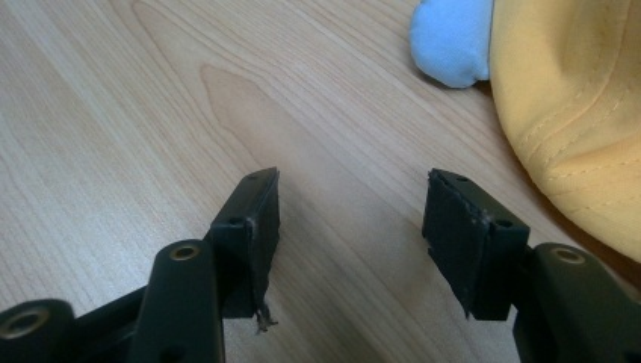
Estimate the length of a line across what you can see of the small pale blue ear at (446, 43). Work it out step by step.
Physical size ≈ 2.8 cm
Endpoints: (410, 43), (489, 43)
Size in the image = 489 − 410 = 79 px
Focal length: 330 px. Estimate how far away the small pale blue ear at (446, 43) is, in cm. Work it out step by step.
Depth = focal length × physical size ÷ size in the image = 330 × 2.8 ÷ 79 = 11.7 cm
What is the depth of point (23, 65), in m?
0.142
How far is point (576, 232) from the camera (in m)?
0.109
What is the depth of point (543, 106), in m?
0.109
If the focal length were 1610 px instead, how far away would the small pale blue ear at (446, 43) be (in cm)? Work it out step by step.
Depth = focal length × physical size ÷ size in the image = 1610 × 2.8 ÷ 79 = 57.1 cm
